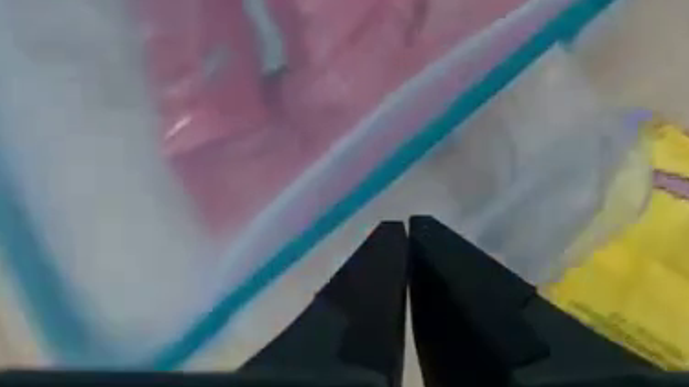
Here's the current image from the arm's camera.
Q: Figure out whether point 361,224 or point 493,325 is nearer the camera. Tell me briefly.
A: Point 493,325 is closer to the camera.
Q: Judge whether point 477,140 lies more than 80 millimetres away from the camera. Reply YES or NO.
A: YES.
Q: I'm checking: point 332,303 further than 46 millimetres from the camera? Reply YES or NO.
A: YES.
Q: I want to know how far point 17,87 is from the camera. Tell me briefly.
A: 246 millimetres from the camera.
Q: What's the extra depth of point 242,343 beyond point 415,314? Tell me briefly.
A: 118 millimetres farther.
